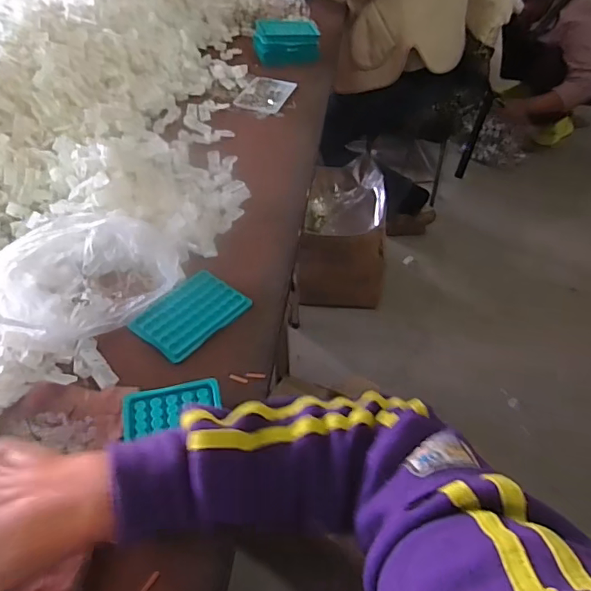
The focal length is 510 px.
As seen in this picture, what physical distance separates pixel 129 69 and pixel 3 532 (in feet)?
3.023

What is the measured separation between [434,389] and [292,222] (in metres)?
1.009

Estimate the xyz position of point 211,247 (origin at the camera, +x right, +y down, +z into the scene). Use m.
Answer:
(-0.118, -0.067, 0.719)

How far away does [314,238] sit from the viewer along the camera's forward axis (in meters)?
1.355

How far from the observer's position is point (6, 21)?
0.941 m

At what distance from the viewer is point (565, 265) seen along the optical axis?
1.892 meters

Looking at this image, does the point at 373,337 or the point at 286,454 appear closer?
the point at 286,454

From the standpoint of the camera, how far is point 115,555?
1.469 feet

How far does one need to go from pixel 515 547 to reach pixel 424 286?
155.6 cm

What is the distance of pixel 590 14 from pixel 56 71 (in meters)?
1.828

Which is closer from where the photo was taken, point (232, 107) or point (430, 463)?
point (430, 463)

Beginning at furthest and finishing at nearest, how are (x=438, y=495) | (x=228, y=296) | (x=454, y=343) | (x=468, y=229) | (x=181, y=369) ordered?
1. (x=468, y=229)
2. (x=454, y=343)
3. (x=228, y=296)
4. (x=181, y=369)
5. (x=438, y=495)

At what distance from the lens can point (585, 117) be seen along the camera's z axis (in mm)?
2467

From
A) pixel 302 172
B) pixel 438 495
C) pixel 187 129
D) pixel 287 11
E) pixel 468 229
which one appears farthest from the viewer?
pixel 468 229

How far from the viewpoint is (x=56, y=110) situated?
2.854 feet

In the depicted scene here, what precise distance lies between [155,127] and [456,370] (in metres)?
1.124

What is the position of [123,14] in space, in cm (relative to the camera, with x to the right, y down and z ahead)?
(-34.9, -57.0, 104.9)

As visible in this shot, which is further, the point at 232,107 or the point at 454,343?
the point at 454,343

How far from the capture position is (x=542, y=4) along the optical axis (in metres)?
1.882

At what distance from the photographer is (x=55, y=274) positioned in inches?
25.31

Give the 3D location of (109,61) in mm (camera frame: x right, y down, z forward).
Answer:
(-347, -438, 965)

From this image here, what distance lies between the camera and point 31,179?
0.774m

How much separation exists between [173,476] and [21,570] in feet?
0.303
